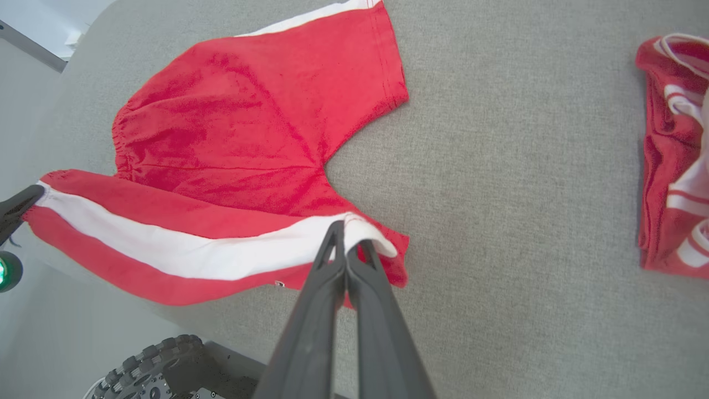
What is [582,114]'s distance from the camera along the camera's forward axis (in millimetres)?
201

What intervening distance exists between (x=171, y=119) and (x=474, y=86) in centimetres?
29.0

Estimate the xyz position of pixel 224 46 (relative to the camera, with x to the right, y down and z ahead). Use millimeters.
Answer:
(-134, -180, 278)

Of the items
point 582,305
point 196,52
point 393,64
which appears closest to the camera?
point 582,305

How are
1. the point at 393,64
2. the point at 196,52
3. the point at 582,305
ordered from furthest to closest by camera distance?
the point at 196,52 → the point at 393,64 → the point at 582,305

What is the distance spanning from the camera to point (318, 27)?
0.28 m

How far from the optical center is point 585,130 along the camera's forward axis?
0.20 meters

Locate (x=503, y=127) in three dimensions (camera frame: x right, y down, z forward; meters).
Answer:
(0.117, -0.073, 0.213)

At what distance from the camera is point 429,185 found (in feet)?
0.71

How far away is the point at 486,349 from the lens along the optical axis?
0.19m

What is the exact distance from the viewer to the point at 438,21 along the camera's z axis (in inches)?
9.92

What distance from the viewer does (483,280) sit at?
19.8 centimetres

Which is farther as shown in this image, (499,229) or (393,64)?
(393,64)

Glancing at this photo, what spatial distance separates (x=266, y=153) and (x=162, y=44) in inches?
9.99

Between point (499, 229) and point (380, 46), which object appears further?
point (380, 46)

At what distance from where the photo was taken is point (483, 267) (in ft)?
0.65

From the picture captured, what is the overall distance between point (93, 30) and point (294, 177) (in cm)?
51.4

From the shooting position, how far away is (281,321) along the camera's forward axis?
230 mm

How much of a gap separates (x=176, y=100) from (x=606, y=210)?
1.261 ft

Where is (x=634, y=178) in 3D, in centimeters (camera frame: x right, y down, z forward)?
(19.8, -3.0, 18.5)

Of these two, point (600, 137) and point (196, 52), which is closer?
point (600, 137)

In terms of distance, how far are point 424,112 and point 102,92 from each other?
43.0 centimetres

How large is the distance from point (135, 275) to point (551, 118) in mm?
329
